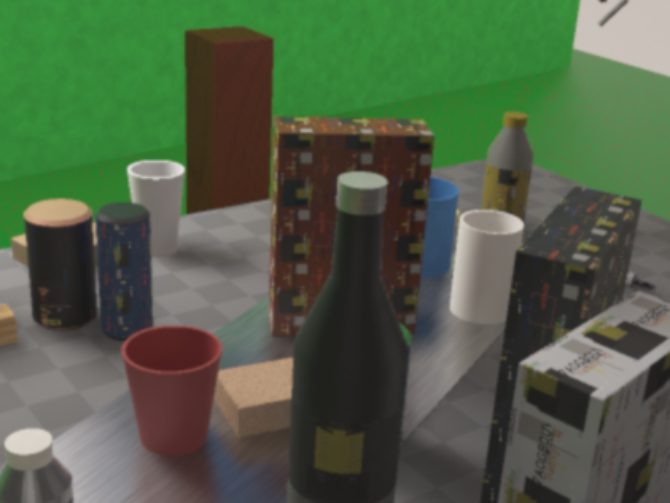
The picture puts the cup near (159,201) at a depth of 119.1 centimetres.
The picture puts the surface at (635,282) at a depth of 120.9 centimetres.
The picture puts the box near (592,462) at a depth of 61.0 centimetres.
The picture puts the surface at (648,222) at a depth of 142.8 centimetres.
The picture puts the bottle near (508,169) at a depth of 130.2 centimetres.
The picture puts the surface at (293,226) at a depth of 100.7 centimetres.
In camera coordinates, the surface at (145,185) has a depth of 118.1 centimetres.
